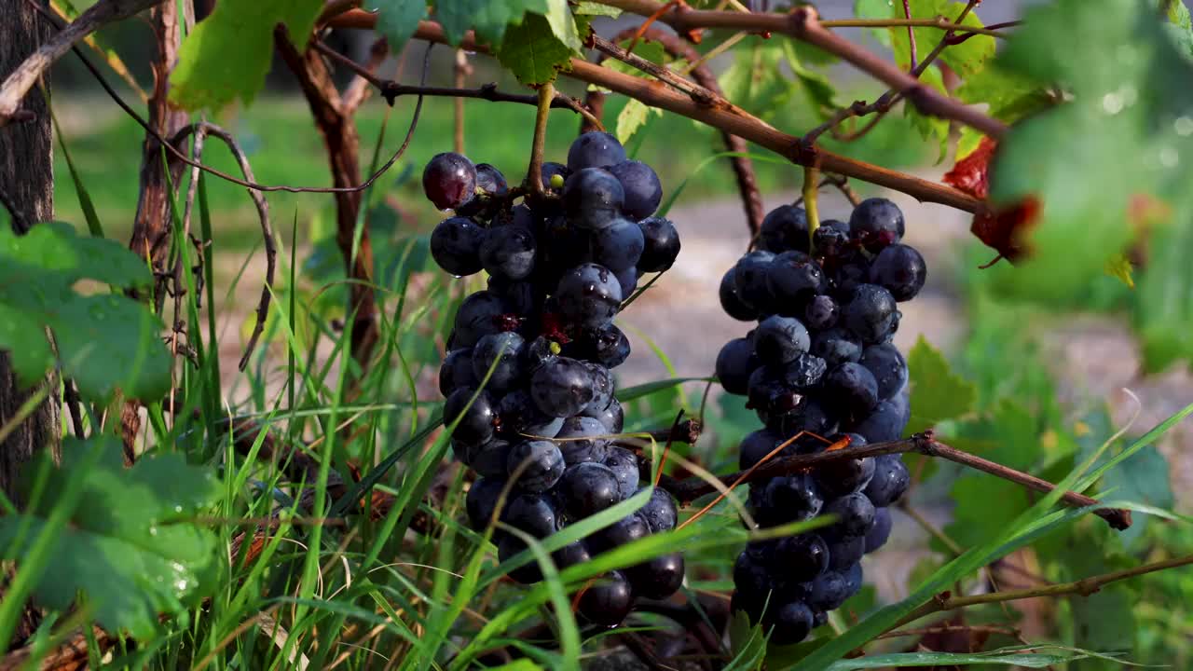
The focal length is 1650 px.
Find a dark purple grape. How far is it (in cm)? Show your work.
Position in the image: (589, 295)
Opposite edges: (555, 292), (624, 297)
Span in the image = √((624 − 555)² + (297 − 292)²) = 69 px
Actual span ≈ 1.7 cm
Depth = focal length × actual span ÷ span in the image = 1650 × 1.7 ÷ 69 = 40.7 cm
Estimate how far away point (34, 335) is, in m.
0.35
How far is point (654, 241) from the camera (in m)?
0.42
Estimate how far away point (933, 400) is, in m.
0.59
